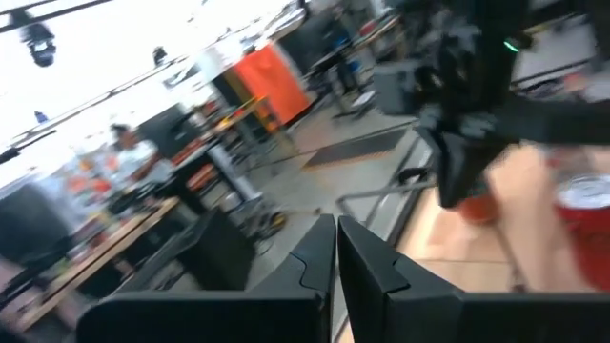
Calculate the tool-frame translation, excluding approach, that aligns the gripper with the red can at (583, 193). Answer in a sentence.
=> It's 26.4 centimeters to the right and 6.7 centimeters down.
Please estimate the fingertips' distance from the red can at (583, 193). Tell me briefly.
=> Something like 32.8 centimeters.
